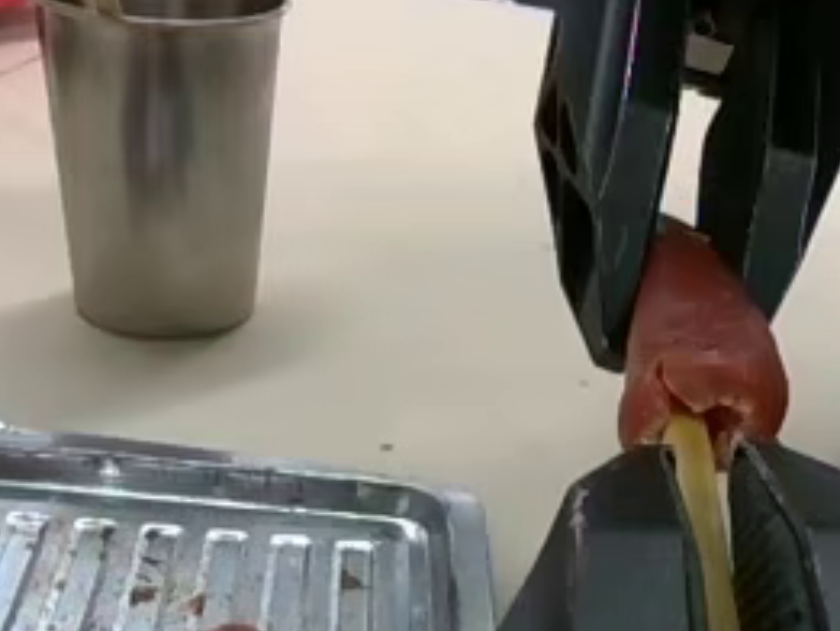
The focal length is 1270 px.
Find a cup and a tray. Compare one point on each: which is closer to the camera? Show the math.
Cup: at (159, 91), depth ≈ 31.9 cm
Tray: at (40, 568), depth ≈ 24.4 cm
Depths: 24.4 < 31.9
Answer: tray
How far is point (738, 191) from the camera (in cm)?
16.7
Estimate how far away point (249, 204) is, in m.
0.351
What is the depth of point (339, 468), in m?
0.282
